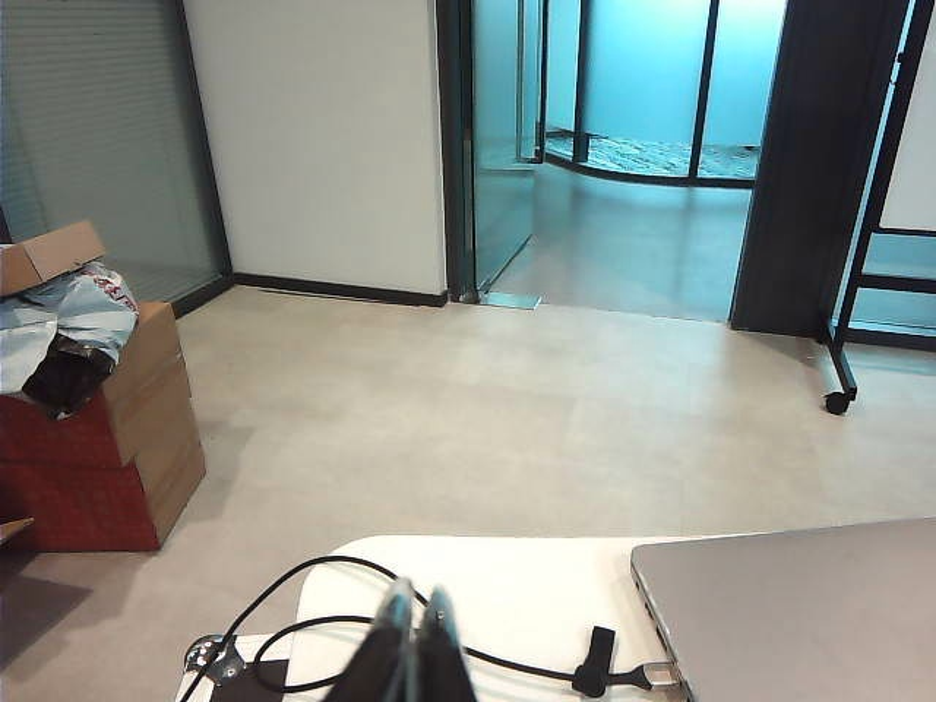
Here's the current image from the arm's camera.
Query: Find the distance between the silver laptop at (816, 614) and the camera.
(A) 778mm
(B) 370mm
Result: B
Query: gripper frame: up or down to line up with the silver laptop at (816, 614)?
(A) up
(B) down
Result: B
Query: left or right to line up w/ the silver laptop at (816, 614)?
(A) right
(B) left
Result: A
